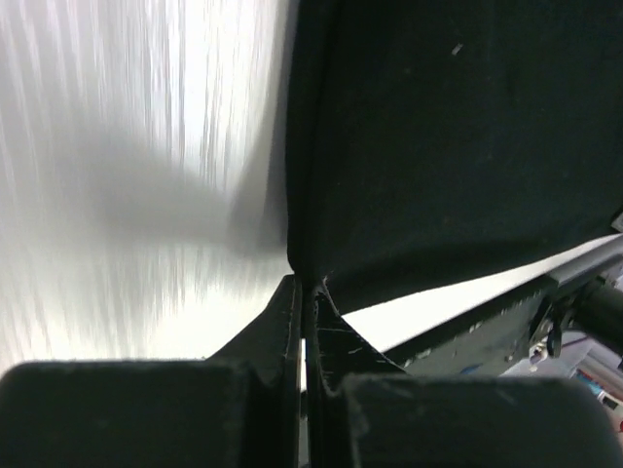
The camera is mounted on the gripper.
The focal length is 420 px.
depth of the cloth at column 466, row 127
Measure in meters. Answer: 0.175 meters
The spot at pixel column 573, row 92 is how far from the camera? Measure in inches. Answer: 8.4 inches
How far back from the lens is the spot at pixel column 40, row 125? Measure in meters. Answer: 0.092 meters
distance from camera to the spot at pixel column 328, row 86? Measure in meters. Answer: 0.128 meters
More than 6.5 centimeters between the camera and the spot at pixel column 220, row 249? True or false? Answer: true
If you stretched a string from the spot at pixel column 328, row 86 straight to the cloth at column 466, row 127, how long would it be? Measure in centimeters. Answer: 7.5 centimeters
